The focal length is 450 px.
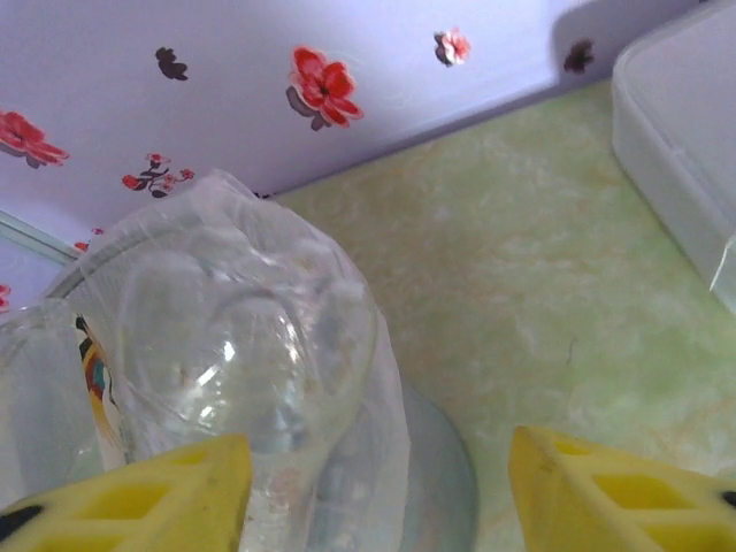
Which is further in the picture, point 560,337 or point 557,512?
point 560,337

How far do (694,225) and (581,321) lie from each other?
0.378 ft

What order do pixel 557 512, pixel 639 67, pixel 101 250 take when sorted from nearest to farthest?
pixel 557 512
pixel 101 250
pixel 639 67

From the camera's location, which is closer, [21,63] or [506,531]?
[506,531]

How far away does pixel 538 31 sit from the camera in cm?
47.7

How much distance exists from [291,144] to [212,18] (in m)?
0.182

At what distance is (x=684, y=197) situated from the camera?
33.2 cm

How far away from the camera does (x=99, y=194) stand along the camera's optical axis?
0.700 meters

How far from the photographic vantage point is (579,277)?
16.40 inches

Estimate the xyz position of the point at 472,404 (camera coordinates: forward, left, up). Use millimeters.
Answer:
(410, -92, -117)

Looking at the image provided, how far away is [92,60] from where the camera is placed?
503mm

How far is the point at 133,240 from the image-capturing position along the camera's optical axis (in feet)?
0.826

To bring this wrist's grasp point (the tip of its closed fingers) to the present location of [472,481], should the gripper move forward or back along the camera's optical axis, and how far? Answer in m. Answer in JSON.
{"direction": "forward", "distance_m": 0.286}

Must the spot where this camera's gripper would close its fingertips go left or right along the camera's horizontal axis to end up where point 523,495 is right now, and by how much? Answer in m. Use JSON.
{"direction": "right", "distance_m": 0.028}

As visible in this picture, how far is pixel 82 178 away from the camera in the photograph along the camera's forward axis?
0.669 m

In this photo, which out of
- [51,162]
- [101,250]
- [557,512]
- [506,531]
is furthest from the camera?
[51,162]

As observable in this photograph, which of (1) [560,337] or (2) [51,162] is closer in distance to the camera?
(1) [560,337]

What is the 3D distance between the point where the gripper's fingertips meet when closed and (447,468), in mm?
320

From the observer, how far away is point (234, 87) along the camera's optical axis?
1.761 ft

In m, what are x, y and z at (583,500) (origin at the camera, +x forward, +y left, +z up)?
(0.062, -0.030, -0.032)

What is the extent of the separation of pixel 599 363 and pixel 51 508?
0.397 m

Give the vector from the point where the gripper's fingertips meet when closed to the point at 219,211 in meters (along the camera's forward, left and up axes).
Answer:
(0.136, 0.080, 0.070)

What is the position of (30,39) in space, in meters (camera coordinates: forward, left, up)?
(0.483, 0.371, 0.258)

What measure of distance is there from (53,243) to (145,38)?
1.625 feet

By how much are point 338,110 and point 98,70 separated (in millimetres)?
282

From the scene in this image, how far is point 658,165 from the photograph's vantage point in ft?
1.166

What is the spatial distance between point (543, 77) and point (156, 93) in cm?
46.5
